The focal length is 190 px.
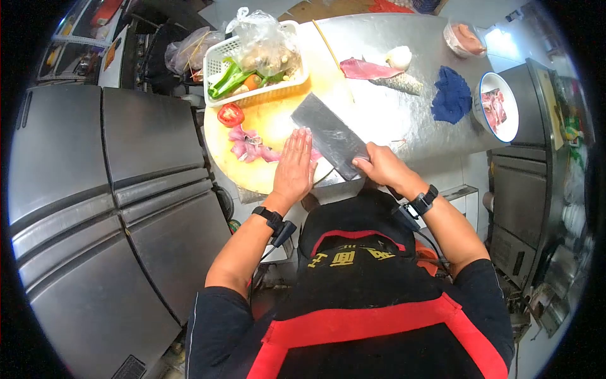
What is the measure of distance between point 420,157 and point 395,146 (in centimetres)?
8.9

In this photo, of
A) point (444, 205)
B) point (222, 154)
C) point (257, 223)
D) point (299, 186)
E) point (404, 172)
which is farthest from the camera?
point (222, 154)

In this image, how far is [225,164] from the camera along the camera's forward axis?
1.666 ft

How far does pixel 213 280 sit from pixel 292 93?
0.451m

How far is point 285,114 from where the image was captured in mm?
455

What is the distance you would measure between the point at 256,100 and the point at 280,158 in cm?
17.0

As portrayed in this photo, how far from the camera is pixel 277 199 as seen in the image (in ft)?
1.440

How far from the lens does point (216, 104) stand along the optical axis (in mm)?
405

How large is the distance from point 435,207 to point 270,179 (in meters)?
0.390

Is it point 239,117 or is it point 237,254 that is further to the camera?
point 239,117

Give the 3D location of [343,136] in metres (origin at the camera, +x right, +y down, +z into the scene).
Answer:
(0.086, -0.125, 0.421)

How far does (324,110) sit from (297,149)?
11.2 cm

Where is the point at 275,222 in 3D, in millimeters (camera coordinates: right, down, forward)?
(-66, 66, 414)

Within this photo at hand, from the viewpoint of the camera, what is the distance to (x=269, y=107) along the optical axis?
0.458m

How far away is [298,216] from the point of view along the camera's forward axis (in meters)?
1.315

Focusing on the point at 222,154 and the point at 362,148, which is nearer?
the point at 362,148

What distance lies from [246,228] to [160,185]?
72.8cm

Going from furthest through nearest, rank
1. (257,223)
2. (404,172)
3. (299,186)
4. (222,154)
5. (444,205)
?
1. (222,154)
2. (299,186)
3. (257,223)
4. (404,172)
5. (444,205)

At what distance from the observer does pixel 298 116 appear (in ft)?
1.444

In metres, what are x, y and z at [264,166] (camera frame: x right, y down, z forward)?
(-0.106, -0.065, 0.492)

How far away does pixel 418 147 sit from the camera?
45.7cm

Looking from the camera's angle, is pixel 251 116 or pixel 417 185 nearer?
pixel 417 185

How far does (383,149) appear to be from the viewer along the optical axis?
379 millimetres
